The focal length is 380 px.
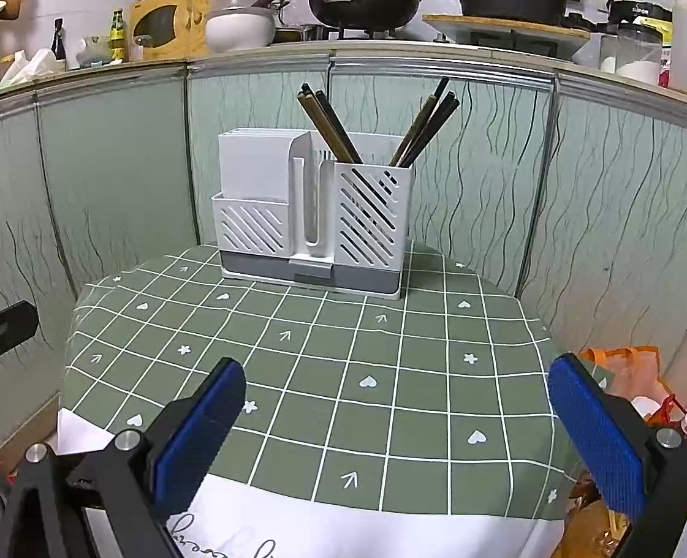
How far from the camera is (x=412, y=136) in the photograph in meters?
0.339

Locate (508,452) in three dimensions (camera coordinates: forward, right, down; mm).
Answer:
(259, 128, 143)

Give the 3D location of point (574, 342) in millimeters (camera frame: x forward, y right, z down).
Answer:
(705, 498, 147)

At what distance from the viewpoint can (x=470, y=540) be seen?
20.2 centimetres

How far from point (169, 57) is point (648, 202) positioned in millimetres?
1417

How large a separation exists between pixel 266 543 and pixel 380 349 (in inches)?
8.71

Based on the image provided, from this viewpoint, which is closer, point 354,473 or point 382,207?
point 354,473

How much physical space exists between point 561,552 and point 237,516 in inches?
17.04

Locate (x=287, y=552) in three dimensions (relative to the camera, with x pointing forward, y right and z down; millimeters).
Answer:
(199, -43, 179)

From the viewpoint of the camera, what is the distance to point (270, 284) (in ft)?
1.568

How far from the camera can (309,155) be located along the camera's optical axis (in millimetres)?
436

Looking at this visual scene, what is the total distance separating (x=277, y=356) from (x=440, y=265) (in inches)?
10.92

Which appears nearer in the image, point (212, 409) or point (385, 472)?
point (212, 409)

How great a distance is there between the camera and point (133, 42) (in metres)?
1.025

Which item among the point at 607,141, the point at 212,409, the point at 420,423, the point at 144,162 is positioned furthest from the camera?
the point at 144,162

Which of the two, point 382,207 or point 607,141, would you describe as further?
point 607,141

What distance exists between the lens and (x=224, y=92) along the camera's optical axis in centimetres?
82.6

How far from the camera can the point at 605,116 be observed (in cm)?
48.8

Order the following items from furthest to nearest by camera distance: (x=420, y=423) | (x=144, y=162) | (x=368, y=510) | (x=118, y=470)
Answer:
(x=144, y=162), (x=420, y=423), (x=368, y=510), (x=118, y=470)

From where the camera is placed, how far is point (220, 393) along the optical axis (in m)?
0.100

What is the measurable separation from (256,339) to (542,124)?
582 mm

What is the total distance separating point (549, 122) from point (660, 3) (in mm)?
847

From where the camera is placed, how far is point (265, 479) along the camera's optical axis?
250 mm
